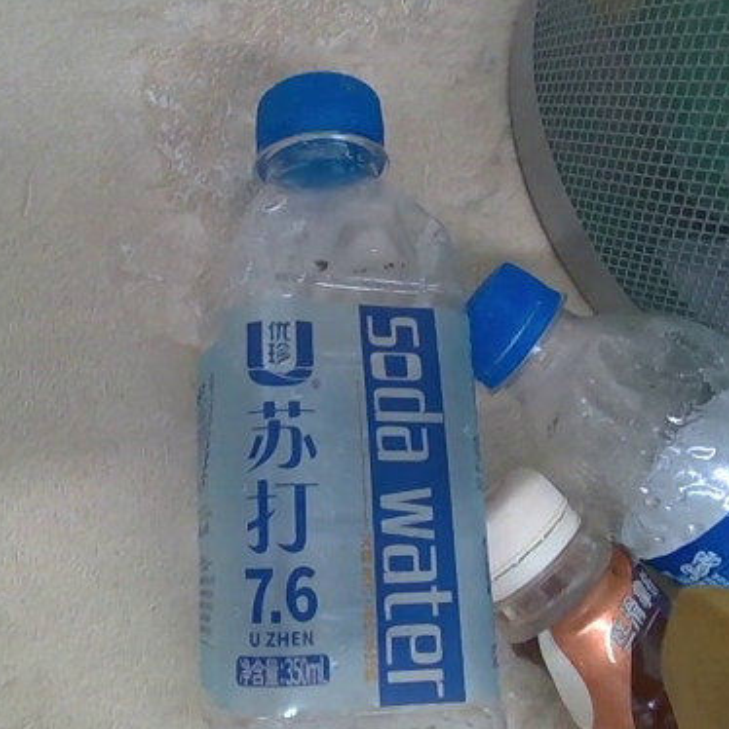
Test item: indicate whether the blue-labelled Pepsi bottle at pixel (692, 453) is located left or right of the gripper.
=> Right
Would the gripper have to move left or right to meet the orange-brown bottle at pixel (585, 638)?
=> Right
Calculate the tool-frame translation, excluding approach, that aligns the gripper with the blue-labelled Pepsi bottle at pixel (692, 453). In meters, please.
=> Right 0.091 m, then down 0.027 m
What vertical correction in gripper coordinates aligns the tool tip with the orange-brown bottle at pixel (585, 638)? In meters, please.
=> Down 0.059 m
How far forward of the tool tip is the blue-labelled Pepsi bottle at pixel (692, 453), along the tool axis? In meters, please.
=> 0.079 m
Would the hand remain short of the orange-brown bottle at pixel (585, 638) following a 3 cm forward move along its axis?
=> Yep
